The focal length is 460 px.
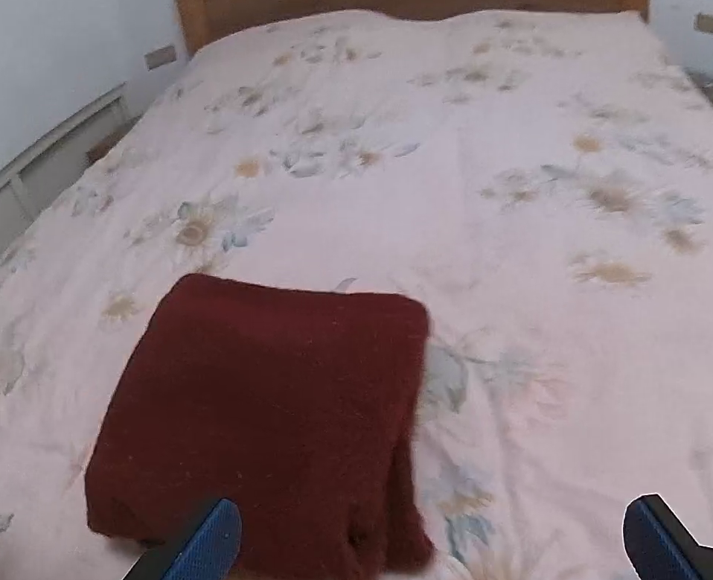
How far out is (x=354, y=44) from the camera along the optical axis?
1.187 metres

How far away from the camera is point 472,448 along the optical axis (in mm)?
310

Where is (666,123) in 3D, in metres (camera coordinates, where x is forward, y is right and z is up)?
(0.732, 0.596, 0.368)

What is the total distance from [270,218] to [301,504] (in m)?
0.452

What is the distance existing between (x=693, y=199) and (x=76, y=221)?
1079mm

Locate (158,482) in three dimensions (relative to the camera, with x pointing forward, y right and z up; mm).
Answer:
(258, -132, -115)

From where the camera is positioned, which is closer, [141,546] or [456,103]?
[141,546]

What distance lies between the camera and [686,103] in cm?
82.7

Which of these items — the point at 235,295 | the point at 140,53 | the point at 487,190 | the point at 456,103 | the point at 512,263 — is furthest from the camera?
the point at 140,53

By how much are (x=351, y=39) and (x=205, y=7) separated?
887 mm

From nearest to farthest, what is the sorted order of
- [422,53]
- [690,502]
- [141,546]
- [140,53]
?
1. [690,502]
2. [141,546]
3. [422,53]
4. [140,53]

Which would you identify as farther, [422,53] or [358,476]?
[422,53]

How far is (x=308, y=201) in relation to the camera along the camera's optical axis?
63.0 centimetres

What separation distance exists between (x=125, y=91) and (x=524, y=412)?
2.319m

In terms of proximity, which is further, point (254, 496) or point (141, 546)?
point (141, 546)

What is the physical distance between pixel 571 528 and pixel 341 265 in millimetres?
347

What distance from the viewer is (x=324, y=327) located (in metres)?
0.335

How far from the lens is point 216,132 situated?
1003 mm

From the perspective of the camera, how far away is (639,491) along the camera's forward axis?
0.248 metres

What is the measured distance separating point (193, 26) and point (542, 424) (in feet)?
6.664

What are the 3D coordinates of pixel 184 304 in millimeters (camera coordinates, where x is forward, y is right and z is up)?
(381, -149, -8)

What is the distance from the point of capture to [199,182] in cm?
77.9

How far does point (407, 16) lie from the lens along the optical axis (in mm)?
1514
